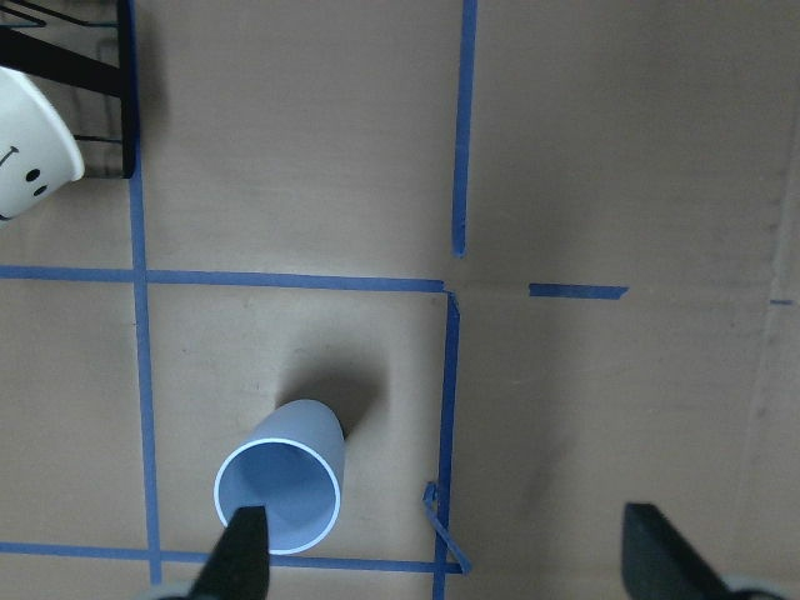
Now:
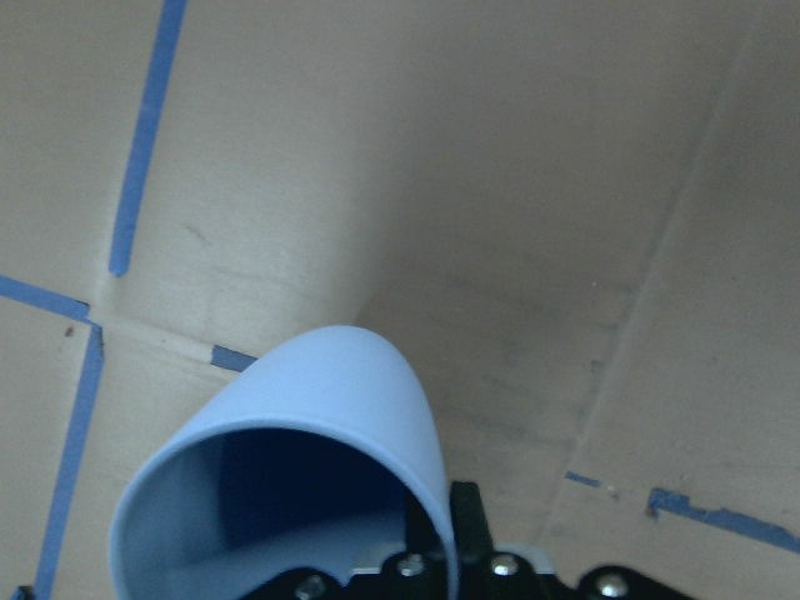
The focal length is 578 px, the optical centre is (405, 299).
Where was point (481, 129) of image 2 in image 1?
[670, 102]
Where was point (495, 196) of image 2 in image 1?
[688, 140]
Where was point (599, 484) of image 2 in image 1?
[791, 302]
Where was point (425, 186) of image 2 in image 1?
[643, 147]
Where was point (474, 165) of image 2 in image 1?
[671, 125]
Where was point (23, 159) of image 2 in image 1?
[387, 201]
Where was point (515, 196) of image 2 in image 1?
[700, 137]
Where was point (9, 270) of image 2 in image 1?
[389, 274]
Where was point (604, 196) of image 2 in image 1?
[754, 122]
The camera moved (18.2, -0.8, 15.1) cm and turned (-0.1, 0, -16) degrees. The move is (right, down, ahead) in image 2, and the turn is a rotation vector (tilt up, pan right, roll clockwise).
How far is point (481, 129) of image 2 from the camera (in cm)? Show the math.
Match in image 1: (670, 102)
Lens distortion: small
Corrected for the turn = (670, 102) rotated by (0.1, 0, 16) degrees = (714, 182)
Disparity in x = 714 − 481 = 233 px
Pixels from centre = 714 − 405 = 309 px
Depth = (focal length × move right − pixels from centre × move ahead) ÷ disparity = (578 × 18.2 − 309 × 15.1) ÷ 233 = (10519.6 − 4665.9) ÷ 233 = 5853.7 ÷ 233 = 25.1 cm
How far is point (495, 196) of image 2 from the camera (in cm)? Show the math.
Match in image 1: (688, 140)
Lens distortion: small
Corrected for the turn = (688, 140) rotated by (0.1, 0, 16) degrees = (721, 223)
Disparity in x = 721 − 495 = 226 px
Pixels from centre = 721 − 405 = 316 px
Depth = (focal length × move right − pixels from centre × move ahead) ÷ disparity = (578 × 18.2 − 316 × 15.1) ÷ 226 = (10519.6 − 4771.6) ÷ 226 = 5748 ÷ 226 = 25.4 cm
